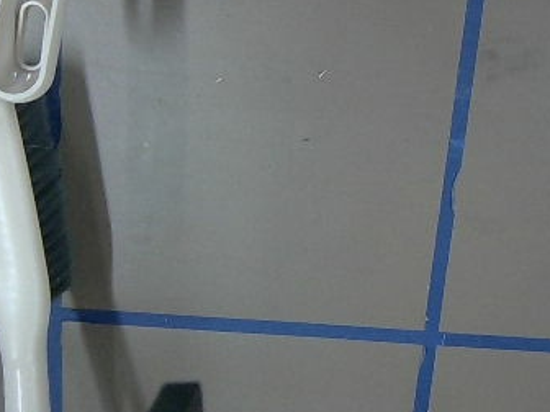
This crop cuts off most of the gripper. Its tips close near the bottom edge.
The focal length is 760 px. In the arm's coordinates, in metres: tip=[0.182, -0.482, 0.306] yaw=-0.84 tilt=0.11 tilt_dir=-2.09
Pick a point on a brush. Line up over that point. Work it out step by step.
Brush: pixel (4, 143)
Going straight down, the gripper lands at: (381, 121)
Offset right in the image: about -0.201 m
Offset up in the image: about 0.004 m
Image right, in the arm's axes = (cos(yaw), sin(yaw)) = (cos(-0.84), sin(-0.84)) = (0.667, -0.745)
Image up, in the arm's axes = (-sin(yaw), cos(yaw)) = (0.745, 0.667)
Move = offset right * image right + offset up * image up = -0.201 * (0.667, -0.745) + 0.004 * (0.745, 0.667) = (-0.131, 0.152) m
Goal = tip + move = (0.182, -0.482) + (-0.131, 0.152) = (0.051, -0.330) m
Length of the move = sqrt((-0.131)^2 + 0.152^2) = 0.201 m
Already lined up (within 0.02 m)? 0.201 >= 0.02, so no
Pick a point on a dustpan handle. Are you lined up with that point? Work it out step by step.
Dustpan handle: pixel (22, 48)
Going straight down, the gripper lands at: (381, 121)
Offset right in the image: about -0.174 m
Offset up in the image: about 0.056 m
Image right, in the arm's axes = (cos(yaw), sin(yaw)) = (cos(-0.84), sin(-0.84)) = (0.667, -0.745)
Image up, in the arm's axes = (-sin(yaw), cos(yaw)) = (0.745, 0.667)
Move = offset right * image right + offset up * image up = -0.174 * (0.667, -0.745) + 0.056 * (0.745, 0.667) = (-0.074, 0.167) m
Goal = tip + move = (0.182, -0.482) + (-0.074, 0.167) = (0.108, -0.315) m
Length of the move = sqrt((-0.074)^2 + 0.167^2) = 0.183 m
Lined up (within 0.02 m)? 0.183 >= 0.02, so no
